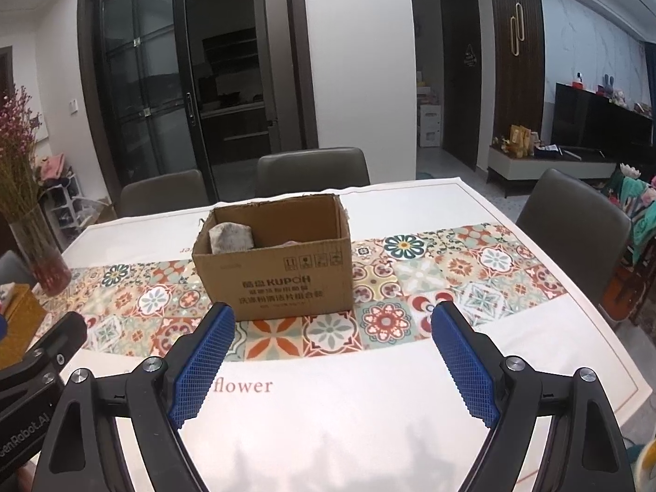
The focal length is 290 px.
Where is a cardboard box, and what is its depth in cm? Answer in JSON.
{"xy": [303, 278], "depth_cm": 41.6}
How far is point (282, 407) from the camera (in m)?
0.325
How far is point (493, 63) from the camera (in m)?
2.108
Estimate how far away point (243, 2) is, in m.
2.630
